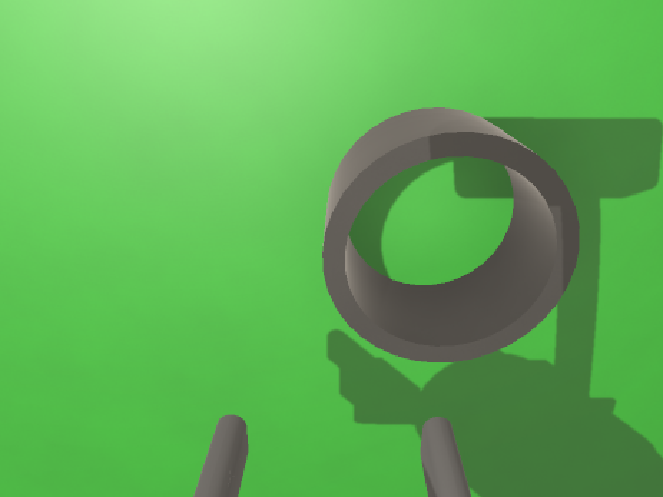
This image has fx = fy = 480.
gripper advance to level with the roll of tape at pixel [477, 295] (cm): 7
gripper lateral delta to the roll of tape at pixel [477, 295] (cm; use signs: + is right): 6
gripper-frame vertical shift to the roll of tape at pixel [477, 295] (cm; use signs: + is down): -1
